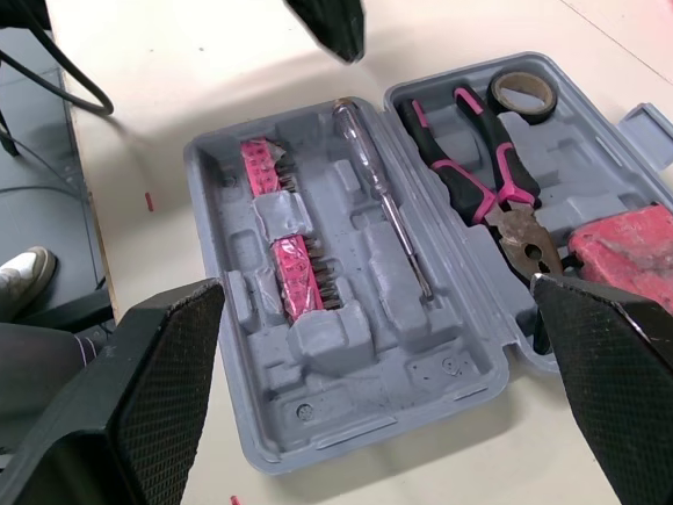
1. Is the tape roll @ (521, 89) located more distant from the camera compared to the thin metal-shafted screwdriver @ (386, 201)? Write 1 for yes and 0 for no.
1
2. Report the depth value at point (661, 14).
It's about 36 cm away.
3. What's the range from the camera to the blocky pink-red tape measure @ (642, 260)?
It's about 22 cm away.
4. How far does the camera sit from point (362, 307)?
Looks like 23 cm.
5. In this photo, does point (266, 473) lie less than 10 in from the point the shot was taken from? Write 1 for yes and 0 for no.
1
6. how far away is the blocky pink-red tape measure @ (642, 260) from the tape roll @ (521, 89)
I get 14 cm.
